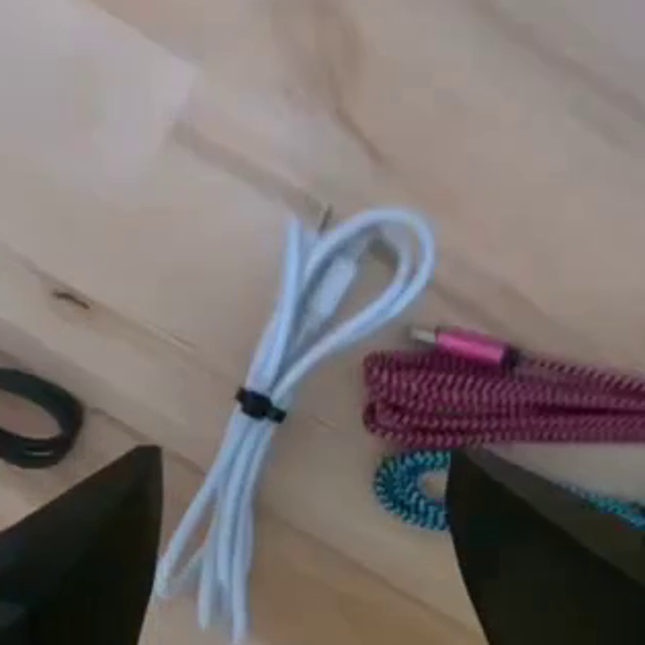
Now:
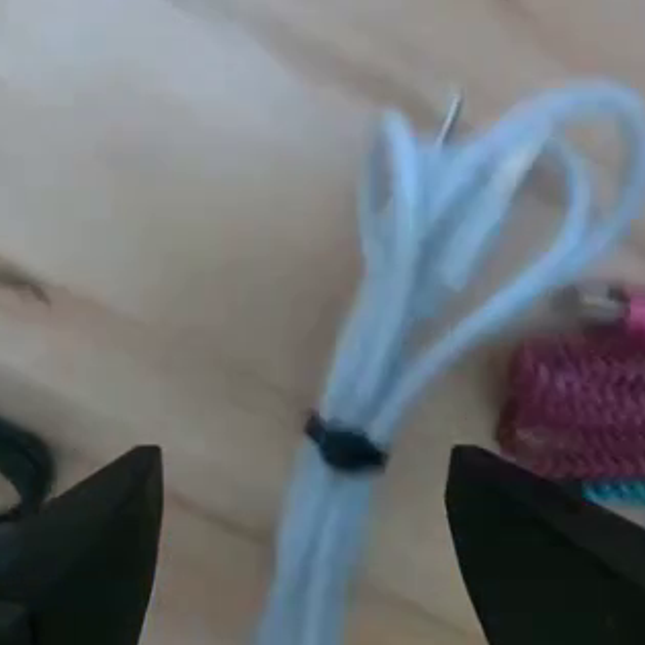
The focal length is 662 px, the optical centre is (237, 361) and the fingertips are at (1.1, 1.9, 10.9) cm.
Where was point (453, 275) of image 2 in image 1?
[325, 308]
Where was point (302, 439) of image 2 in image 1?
[234, 403]
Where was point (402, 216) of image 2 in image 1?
[290, 271]
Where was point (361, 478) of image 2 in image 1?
[265, 425]
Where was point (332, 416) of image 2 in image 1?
[251, 389]
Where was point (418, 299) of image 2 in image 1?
[303, 322]
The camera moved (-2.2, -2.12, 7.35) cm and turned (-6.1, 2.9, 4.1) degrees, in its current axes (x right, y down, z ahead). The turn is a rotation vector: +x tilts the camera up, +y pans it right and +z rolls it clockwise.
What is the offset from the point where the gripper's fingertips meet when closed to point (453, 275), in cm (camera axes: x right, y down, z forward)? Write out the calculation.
Same point in image 1: (325, 308)
Lens distortion: small
Without the rotation = (325, 308) rotated by (6.1, -2.9, -4.1) degrees = (286, 232)
Parallax in x = 286 - 453 = -167 px
Pixels from centre = 286 - 237 = 49 px
Depth = (focal length * move right - pixels from centre * move ahead) / parallax = (662 * (-2.2) - 49 * 7.35) / (-167) = (-1456.4 - 360.15) / (-167) = -1816.55 / (-167) = 10.9 cm
Right of the camera = (x - centre x) * depth / focal length = (453 - 237) * 10.9 / 662 = 3.6 cm
Down from the camera = (y - centre y) * depth / focal length = (275 - 361) * 10.9 / 662 = -1.4 cm
Offset = (right, down, depth) - fingertips = (3.6, -1.4, 10.9) - (1.1, 1.9, 10.9) = (2.5, -3.3, 0.0) cm
Would the fingertips close on that exact spot? no
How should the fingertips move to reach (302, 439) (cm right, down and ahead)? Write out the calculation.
Same point in image 1: (234, 403)
Lens distortion: small
Without the rotation = (234, 403) rotated by (6.1, -2.9, -4.1) degrees = (201, 334)
Parallax in y = 334 - 439 = -105 px
Pixels from centre = 334 - 361 = -27 px
Depth = (focal length * move down - pixels from centre * move ahead) / parallax = (662 * (-2.12) - (-27) * 7.35) / (-105) = (-1403.44 - (-198.45)) / (-105) = -1204.99 / (-105) = 11.5 cm
Right of the camera = (x - centre x) * depth / focal length = (302 - 237) * 11.5 / 662 = 1.1 cm
Down from the camera = (y - centre y) * depth / focal length = (439 - 361) * 11.5 / 662 = 1.4 cm
Offset = (right, down, depth) - fingertips = (1.1, 1.4, 11.5) - (1.1, 1.9, 10.9) = (0.0, -0.5, 0.6) cm
Would the fingertips close on that exact spot? maybe
